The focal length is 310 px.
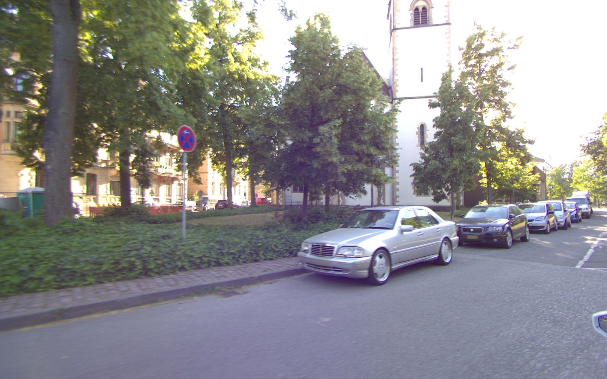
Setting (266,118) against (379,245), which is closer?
(379,245)

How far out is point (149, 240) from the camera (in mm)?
6519

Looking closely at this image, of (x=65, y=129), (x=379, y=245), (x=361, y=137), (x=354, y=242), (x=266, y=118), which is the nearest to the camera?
(x=354, y=242)

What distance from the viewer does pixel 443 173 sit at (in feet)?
61.1

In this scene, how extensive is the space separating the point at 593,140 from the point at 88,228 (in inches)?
2179

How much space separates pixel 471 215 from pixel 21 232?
12.6 m

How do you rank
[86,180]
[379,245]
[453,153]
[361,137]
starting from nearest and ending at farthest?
[379,245] < [361,137] < [453,153] < [86,180]

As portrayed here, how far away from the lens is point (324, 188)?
44.8ft

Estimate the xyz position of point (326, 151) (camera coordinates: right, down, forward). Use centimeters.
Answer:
(60, -111, 897)

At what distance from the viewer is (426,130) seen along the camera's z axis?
33.9 metres

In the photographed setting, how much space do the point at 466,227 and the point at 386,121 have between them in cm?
447

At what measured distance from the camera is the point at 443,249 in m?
7.50

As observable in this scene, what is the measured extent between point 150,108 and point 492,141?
26.4 m

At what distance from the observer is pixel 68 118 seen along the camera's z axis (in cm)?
701

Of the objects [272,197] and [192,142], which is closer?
[192,142]

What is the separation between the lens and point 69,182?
7.11 meters

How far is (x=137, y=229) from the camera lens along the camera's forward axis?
288 inches

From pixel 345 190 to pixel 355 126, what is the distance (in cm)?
246

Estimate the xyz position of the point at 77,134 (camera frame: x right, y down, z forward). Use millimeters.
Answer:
(-10080, -2424, 13725)

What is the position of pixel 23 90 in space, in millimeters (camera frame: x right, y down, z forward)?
(-12973, -4477, 14299)

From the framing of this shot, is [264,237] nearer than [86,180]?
Yes

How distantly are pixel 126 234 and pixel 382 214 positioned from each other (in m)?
5.91

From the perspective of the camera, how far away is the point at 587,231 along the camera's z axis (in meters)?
14.4
